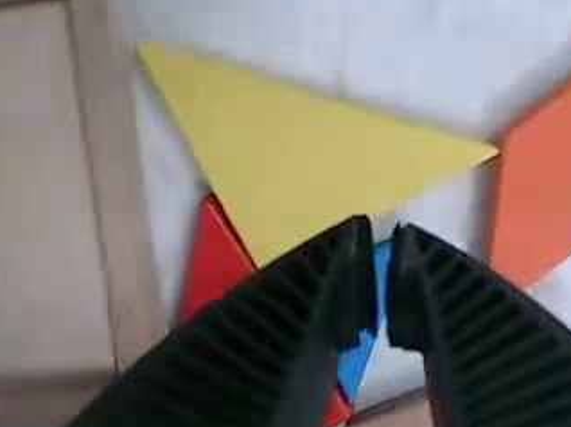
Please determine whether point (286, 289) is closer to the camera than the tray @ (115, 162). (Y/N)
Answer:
Y.
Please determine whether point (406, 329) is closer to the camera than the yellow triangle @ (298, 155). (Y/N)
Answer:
Y.
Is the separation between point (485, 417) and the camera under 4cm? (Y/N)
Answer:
N.
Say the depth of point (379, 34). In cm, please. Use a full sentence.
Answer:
The depth of point (379, 34) is 20.5cm.
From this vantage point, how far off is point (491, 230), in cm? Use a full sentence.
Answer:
The estimated depth of point (491, 230) from the camera is 20.5cm.
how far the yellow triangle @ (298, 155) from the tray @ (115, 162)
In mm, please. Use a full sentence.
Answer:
The direct distance between the yellow triangle @ (298, 155) and the tray @ (115, 162) works out to 50mm.
